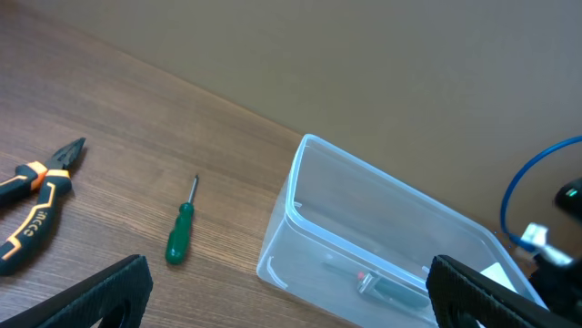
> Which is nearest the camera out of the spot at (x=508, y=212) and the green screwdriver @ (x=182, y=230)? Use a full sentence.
For the spot at (x=508, y=212) versus the green screwdriver @ (x=182, y=230), closer to the camera is the green screwdriver @ (x=182, y=230).
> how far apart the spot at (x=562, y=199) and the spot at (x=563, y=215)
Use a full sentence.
The distance of the spot at (x=562, y=199) from the spot at (x=563, y=215) is about 49.2cm.
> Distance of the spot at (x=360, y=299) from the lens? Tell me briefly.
The spot at (x=360, y=299) sits 29.0cm from the camera.
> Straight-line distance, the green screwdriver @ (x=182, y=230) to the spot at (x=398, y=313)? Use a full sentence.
The distance from the green screwdriver @ (x=182, y=230) to the spot at (x=398, y=313) is 22.7cm.
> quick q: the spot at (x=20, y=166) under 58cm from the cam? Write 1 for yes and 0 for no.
1
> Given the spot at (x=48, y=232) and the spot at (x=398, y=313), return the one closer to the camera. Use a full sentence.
In this photo, of the spot at (x=48, y=232) and the spot at (x=398, y=313), the one closer to the camera is the spot at (x=48, y=232).
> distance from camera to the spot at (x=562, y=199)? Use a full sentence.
The range from the camera to the spot at (x=562, y=199) is 39.3cm.
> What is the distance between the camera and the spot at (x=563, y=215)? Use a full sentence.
The distance between the lens and the spot at (x=563, y=215) is 74.8cm.
